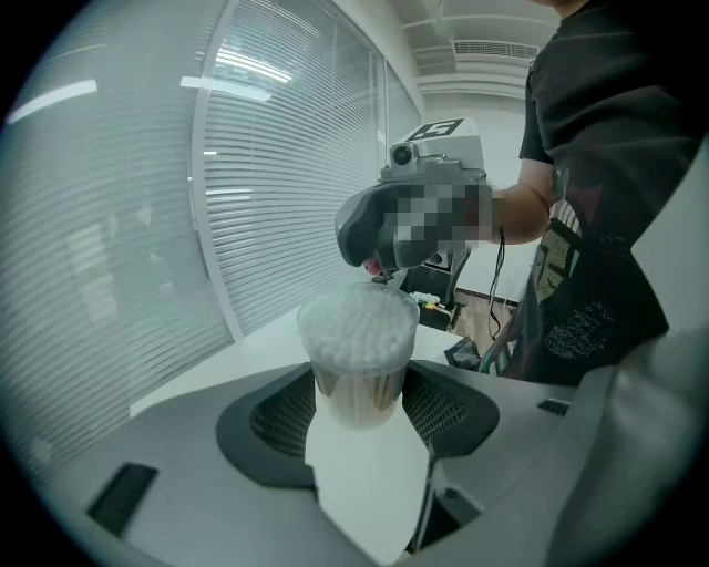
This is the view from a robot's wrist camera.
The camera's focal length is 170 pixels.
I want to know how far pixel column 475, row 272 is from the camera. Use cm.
Looks like 212.5 centimeters.
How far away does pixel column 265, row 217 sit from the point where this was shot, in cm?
I'd estimate 48.6 centimeters.
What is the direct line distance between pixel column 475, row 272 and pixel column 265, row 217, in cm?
About 261.5 centimeters.
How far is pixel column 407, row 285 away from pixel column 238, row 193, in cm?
Straight line: 147.1 centimeters.
